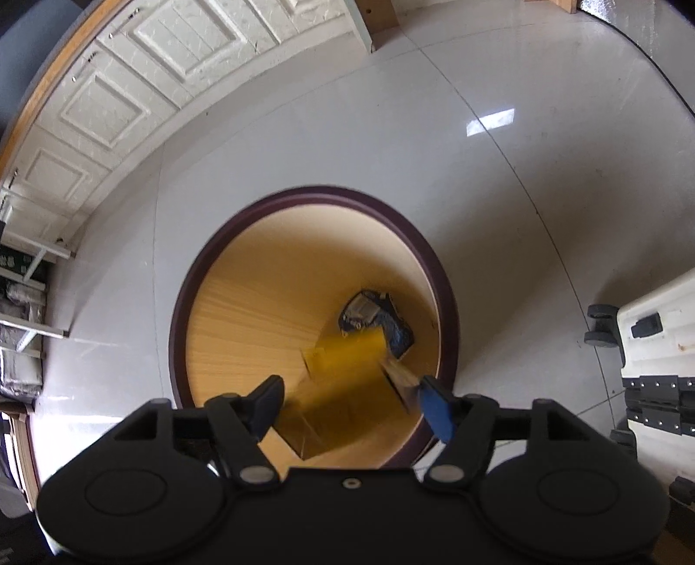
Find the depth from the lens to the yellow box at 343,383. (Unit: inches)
In camera coordinates, the yellow box at 343,383 has a depth of 4.6 in.
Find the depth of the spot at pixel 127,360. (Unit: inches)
In camera coordinates, the spot at pixel 127,360 has a depth of 25.6 in.
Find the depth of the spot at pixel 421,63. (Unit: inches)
In camera coordinates, the spot at pixel 421,63 has a depth of 21.3 in.
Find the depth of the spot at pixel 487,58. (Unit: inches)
In camera coordinates, the spot at pixel 487,58 has a depth of 19.4 in.
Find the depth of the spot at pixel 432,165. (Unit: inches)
In camera coordinates, the spot at pixel 432,165 has a depth of 19.1 in.
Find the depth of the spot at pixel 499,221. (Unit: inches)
In camera coordinates, the spot at pixel 499,221 has a depth of 17.0 in.
